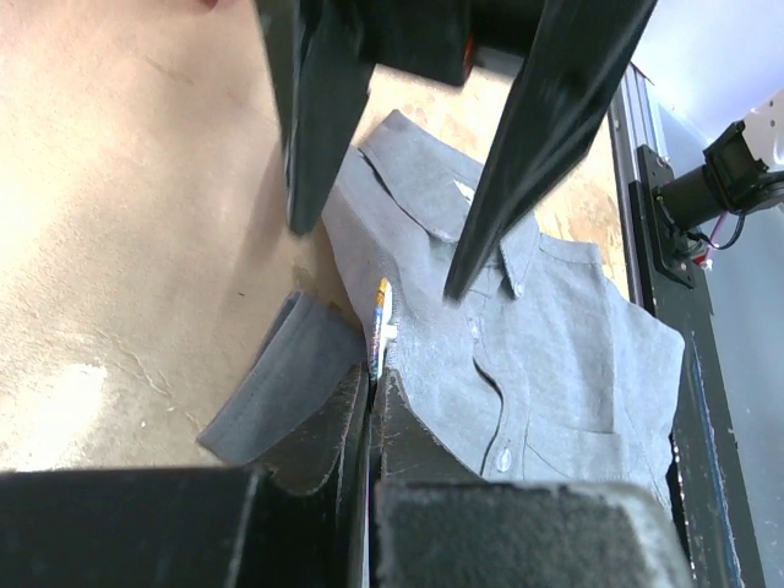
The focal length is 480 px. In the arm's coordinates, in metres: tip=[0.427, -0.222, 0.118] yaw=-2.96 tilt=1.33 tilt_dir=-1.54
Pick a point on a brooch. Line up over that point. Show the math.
Brooch: at (381, 314)
Spot straight below the gripper: (280, 423)
Offset right in the image ≈ -0.007 m, after correcting for the viewing angle (in raw pixels, the point is right of the landing spot)
Offset up in the image ≈ 0.014 m
Image right, in the arm's axes = (cos(yaw), sin(yaw)) = (cos(-2.96), sin(-2.96)) = (-0.984, -0.181)
Image up, in the arm's axes = (-sin(yaw), cos(yaw)) = (0.181, -0.984)
Move = offset right × image right + offset up × image up = -0.007 × (-0.984, -0.181) + 0.014 × (0.181, -0.984) = (0.009, -0.013) m
Target = tip + move = (0.427, -0.222) + (0.009, -0.013) = (0.436, -0.235) m
Length of the move = √(0.009² + (-0.013)²) = 0.016 m
Lined up before moving (within 0.02 m)? 0.016 < 0.02, so yes
